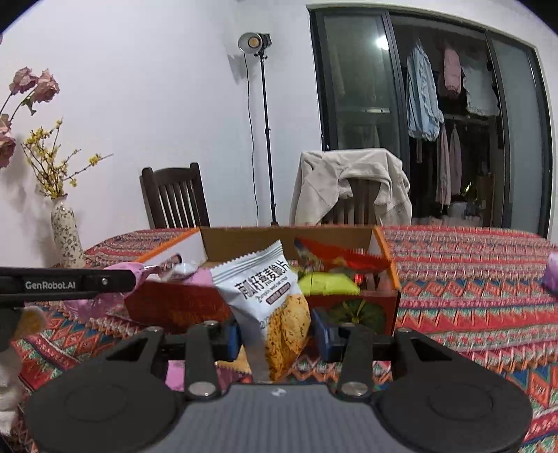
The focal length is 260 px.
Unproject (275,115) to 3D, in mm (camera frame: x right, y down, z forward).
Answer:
(-34, -995, 1718)

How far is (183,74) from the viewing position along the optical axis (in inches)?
41.35

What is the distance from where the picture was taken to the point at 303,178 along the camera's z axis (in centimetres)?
119.5

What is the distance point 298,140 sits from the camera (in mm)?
1792

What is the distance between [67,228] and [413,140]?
3247 millimetres

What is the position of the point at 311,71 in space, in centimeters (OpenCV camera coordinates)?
(24.4, -137.9, 162.8)

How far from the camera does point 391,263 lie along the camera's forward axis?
0.817 feet

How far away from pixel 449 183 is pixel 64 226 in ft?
11.04

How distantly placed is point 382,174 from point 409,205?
20.0cm

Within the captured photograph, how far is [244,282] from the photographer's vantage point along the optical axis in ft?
0.35

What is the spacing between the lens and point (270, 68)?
159.3 centimetres

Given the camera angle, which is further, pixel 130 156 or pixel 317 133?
pixel 317 133

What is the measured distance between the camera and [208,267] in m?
0.47

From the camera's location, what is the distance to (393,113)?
1.69m

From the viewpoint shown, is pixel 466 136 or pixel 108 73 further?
pixel 466 136

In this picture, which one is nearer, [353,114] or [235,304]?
[235,304]

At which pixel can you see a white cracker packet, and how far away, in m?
[272,300], 0.112 m

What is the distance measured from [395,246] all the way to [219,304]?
1.309ft
